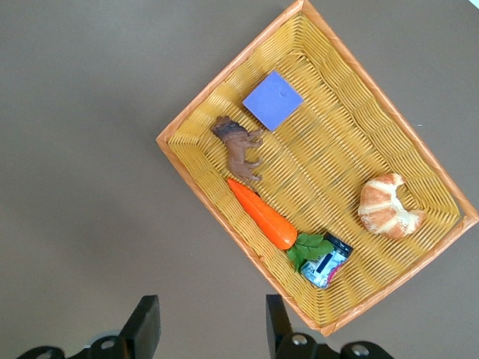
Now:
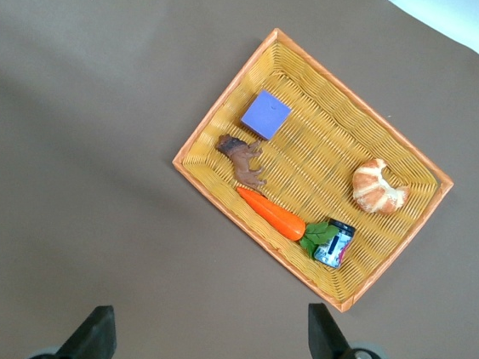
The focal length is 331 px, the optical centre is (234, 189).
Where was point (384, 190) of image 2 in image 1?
[394, 212]
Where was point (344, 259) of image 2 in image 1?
[335, 278]
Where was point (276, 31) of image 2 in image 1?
[303, 0]
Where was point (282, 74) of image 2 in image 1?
[302, 55]
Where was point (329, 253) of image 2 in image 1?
[318, 271]
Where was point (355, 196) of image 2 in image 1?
[360, 212]
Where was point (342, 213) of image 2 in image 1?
[342, 227]
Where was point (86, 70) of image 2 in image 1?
[78, 15]
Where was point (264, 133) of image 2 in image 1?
[266, 123]
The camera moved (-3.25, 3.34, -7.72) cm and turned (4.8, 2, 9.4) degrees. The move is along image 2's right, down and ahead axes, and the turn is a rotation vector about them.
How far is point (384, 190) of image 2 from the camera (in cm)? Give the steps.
Same point in image 1: (394, 212)
Lens distortion: small
Corrected for the turn = (394, 212) rotated by (-4.8, -2, -9.4) degrees = (385, 214)
Shift in y = 214 − 190 = 24 px
Pixels from centre = 214 − 189 = 25 px
Depth = (focal length × move down − pixels from centre × move ahead) ÷ shift = (331 × 3.34 − 25 × (-7.72)) ÷ 24 = (1105.54 − (-193)) ÷ 24 = 1298.54 ÷ 24 = 54.1 cm
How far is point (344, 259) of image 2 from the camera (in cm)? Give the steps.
Same point in image 1: (335, 278)
Lens distortion: small
Corrected for the turn = (335, 278) rotated by (-4.8, -2, -9.4) degrees = (340, 290)
Shift in y = 290 − 259 = 31 px
Pixels from centre = 290 − 189 = 101 px
Depth = (focal length × move down − pixels from centre × move ahead) ÷ shift = (331 × 3.34 − 101 × (-7.72)) ÷ 31 = (1105.54 − (-779.72)) ÷ 31 = 1885.26 ÷ 31 = 60.8 cm
